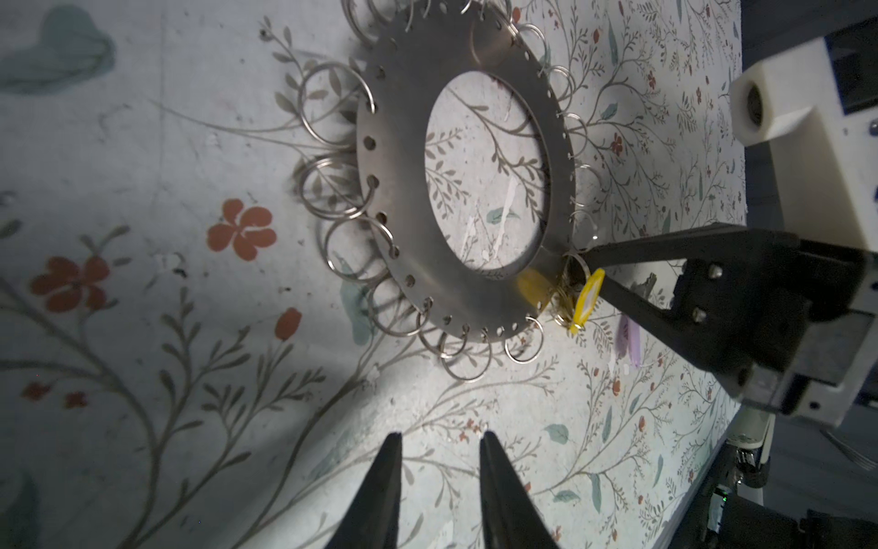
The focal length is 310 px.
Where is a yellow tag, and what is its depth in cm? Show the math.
Position in the image: (590, 292)
Edges: (573, 334), (599, 268)
Size in pixels = sqrt((599 - 573)^2 + (334 - 268)^2) = 71 px
Physical size: about 3.6 cm
Distance from the camera = focal length * physical size / size in pixels = 310 * 3.6 / 71 = 15.7 cm
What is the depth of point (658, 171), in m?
0.269
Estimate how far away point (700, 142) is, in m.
0.339
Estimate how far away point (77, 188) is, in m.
0.071
